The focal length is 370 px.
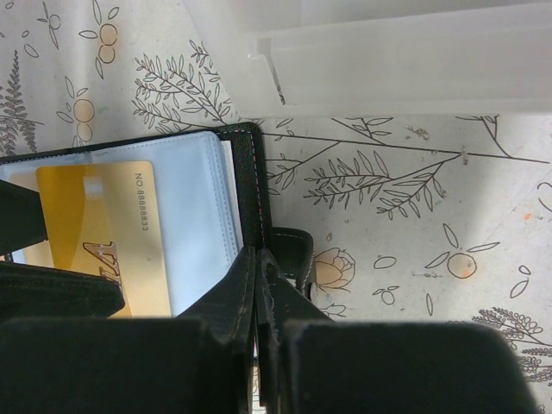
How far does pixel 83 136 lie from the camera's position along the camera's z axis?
0.570ft

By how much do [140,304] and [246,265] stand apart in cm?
7.2

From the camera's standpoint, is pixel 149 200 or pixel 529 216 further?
pixel 149 200

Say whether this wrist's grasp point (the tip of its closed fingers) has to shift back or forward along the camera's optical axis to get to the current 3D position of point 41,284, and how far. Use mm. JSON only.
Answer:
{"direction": "back", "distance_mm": 40}

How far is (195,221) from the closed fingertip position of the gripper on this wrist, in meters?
0.03

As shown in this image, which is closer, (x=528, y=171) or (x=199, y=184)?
(x=528, y=171)

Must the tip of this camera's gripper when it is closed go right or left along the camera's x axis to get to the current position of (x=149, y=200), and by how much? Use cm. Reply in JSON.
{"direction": "left", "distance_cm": 4.5}

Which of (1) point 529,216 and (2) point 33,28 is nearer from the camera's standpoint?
(1) point 529,216

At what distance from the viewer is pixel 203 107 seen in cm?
15.1

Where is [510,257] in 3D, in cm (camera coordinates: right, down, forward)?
(7.8, 1.7, 12.6)

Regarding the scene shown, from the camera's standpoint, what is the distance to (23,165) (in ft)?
0.59

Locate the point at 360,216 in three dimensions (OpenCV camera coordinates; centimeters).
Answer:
(3.1, 0.3, 13.9)

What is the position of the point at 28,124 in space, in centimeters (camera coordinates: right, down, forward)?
(-12.7, -4.2, 18.4)

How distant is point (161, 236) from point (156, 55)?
0.248 feet

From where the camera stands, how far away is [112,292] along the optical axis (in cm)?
13.0

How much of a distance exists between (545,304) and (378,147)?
0.248 feet

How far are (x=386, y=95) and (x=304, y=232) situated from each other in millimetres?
66

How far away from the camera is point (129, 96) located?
161 mm

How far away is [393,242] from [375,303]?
0.083ft

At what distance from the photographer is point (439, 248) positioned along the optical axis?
0.13 meters

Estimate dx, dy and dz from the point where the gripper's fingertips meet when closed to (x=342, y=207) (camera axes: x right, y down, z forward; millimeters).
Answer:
(33, -20, -8)

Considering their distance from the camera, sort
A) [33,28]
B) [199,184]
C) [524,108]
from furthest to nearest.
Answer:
1. [33,28]
2. [199,184]
3. [524,108]

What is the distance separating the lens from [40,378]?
30mm

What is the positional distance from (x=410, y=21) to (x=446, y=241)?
0.08m

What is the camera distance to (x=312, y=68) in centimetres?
9.5

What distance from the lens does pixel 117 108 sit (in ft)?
0.54

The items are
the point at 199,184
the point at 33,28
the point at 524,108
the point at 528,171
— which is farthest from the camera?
the point at 33,28
